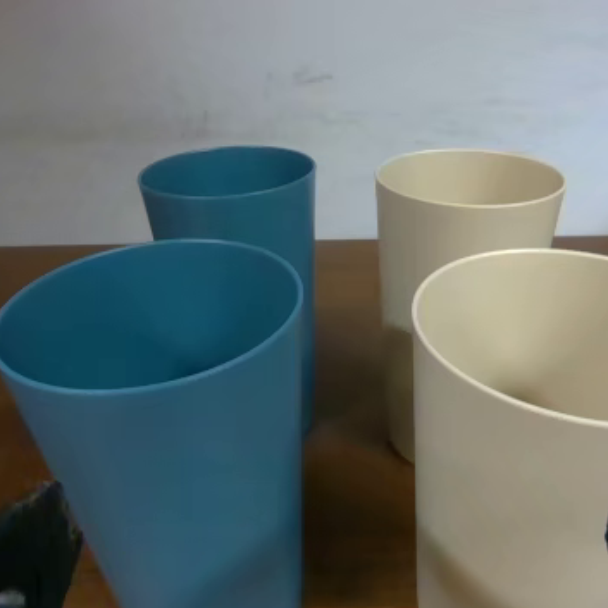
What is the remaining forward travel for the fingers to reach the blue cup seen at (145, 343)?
About 11.1 centimetres along the axis.
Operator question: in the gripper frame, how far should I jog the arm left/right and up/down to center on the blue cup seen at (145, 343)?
It's 7.5 centimetres to the left and 3.1 centimetres down in the gripper's frame.
